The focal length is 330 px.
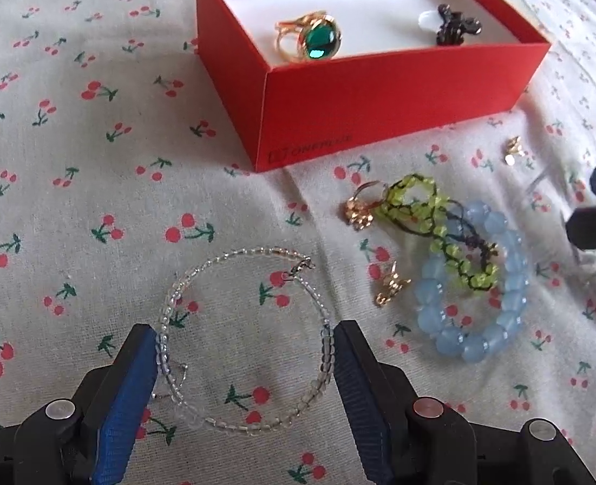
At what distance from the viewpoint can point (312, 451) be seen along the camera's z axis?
12.3 cm

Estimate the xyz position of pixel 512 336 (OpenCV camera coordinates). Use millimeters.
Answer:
(95, 41, 153)

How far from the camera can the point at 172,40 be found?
19.7cm

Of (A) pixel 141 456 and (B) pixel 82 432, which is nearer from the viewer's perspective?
(B) pixel 82 432

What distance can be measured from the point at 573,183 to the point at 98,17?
31.3cm

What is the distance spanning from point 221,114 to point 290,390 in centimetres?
12.7

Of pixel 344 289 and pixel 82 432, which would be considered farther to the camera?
pixel 344 289

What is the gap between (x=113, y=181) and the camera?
5.98 inches

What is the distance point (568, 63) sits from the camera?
0.264 metres

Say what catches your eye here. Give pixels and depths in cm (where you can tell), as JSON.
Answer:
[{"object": "red box", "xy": [384, 100], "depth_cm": 16.1}, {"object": "clear bead bracelet", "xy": [248, 257]}, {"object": "blue bead bracelet", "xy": [469, 345]}, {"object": "green-stone gold ring", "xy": [316, 39]}, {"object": "ring charm", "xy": [358, 204]}, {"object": "black hair clip", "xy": [457, 25], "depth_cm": 17.5}]

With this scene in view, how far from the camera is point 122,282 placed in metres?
0.139

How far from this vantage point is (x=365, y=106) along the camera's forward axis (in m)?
0.160

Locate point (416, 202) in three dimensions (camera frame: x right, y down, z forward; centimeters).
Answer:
(5.4, -1.8, 17.5)

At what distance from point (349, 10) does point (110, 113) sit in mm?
134

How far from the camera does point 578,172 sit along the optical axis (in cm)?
20.8

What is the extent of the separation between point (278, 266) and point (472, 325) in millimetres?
86

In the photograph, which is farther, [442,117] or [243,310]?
[442,117]

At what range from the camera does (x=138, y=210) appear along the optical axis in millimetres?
150
